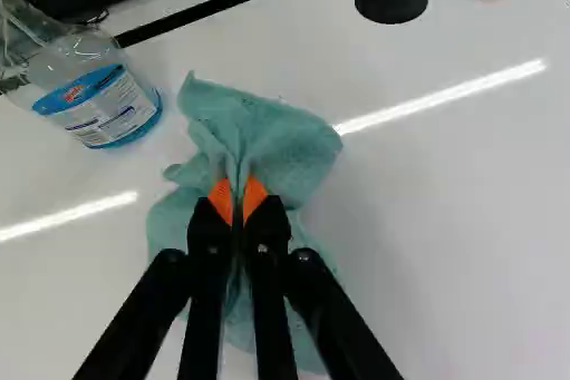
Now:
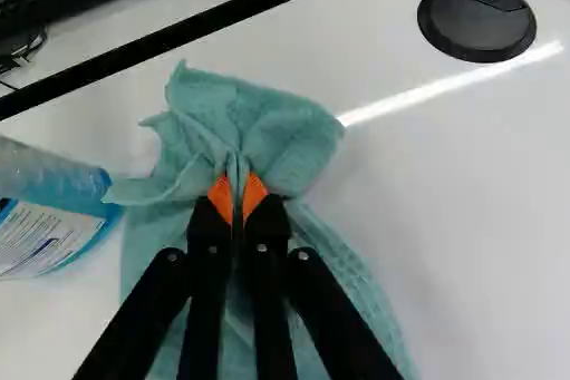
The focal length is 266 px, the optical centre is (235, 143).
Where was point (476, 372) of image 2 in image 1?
[371, 182]
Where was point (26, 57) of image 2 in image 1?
[96, 24]
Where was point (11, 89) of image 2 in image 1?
hidden
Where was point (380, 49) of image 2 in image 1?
[330, 18]
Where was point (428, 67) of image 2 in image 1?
[358, 27]
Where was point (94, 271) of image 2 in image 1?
[144, 146]
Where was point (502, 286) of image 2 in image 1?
[389, 139]
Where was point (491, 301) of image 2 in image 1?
[382, 147]
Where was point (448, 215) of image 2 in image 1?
[361, 105]
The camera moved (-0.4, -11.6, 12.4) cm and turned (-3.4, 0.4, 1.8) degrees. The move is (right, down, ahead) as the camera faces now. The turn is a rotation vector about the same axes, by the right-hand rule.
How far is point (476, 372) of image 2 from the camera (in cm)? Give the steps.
In image 1: (371, 182)
Lens distortion: too large to triangulate
Estimated depth ≈ 14.9 cm
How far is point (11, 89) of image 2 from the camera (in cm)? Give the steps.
In image 1: hidden, so can't triangulate
Estimated depth ≈ 29.6 cm
